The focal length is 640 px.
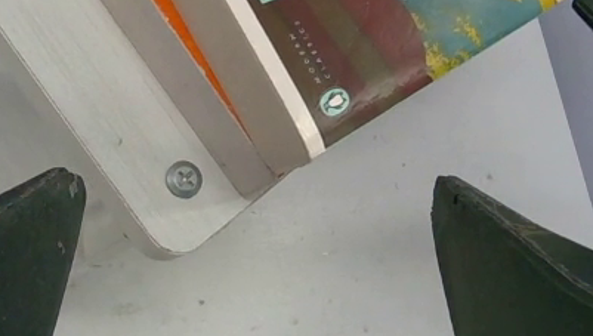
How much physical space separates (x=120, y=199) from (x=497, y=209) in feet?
0.37

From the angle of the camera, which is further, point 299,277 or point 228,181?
point 299,277

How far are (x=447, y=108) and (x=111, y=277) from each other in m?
0.45

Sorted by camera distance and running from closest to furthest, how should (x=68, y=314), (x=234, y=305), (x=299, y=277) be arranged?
(x=68, y=314), (x=234, y=305), (x=299, y=277)

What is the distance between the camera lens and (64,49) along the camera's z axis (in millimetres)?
189

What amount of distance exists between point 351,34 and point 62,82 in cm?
8.7

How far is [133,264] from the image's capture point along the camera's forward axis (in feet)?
1.76

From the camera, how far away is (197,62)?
18.5cm

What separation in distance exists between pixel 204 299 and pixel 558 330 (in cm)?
49.9

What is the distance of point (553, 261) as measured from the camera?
93 millimetres

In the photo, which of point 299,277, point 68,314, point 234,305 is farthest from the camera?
point 299,277

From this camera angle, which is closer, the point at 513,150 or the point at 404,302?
the point at 404,302

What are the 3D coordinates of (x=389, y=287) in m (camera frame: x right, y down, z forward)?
(0.094, 0.120, 0.665)

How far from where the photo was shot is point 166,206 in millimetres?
195

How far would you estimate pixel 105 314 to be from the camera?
0.52 metres

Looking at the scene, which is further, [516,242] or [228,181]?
[228,181]

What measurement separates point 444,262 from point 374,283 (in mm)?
529

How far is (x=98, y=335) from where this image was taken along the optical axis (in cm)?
51.1

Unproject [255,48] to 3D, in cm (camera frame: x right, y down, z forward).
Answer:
(-1.1, -3.2, 16.8)

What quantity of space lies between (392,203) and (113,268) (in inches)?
12.07

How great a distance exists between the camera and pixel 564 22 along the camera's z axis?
3.054 feet

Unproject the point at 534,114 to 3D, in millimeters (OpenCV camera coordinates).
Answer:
(316, -72, 856)

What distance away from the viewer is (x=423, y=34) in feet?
0.66
